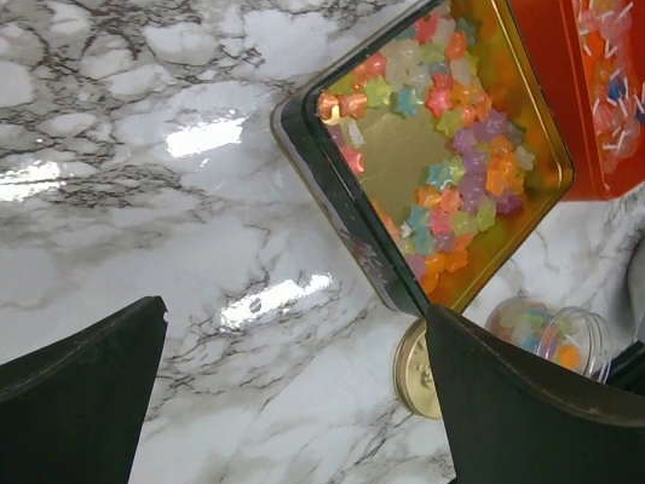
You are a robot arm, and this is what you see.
Has point x=405, y=376 got more than 20 centimeters of space between it and the camera? Write 1 for yes and 0 for no.
Answer:
1
please estimate depth for point x=507, y=104
Answer:
about 37.1 centimeters
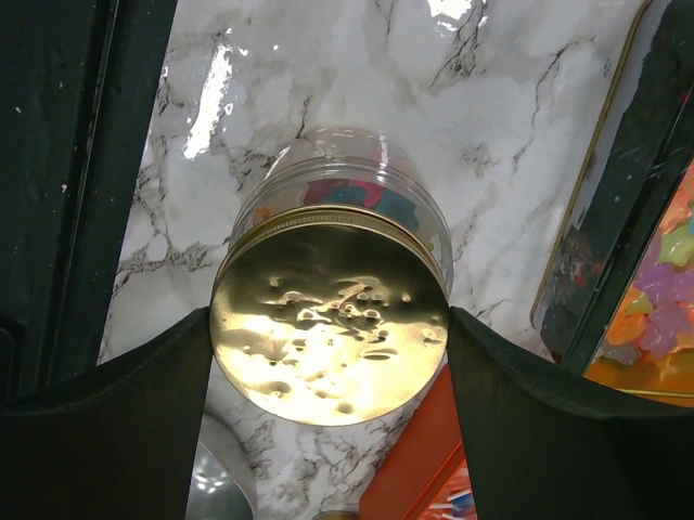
Has point x=588, y=278 got more than 7.8 centimeters of space between it and the camera? Write 1 for yes and 0 for no.
Answer:
1
please estimate depth for point x=672, y=105
Answer:
about 14.4 centimeters
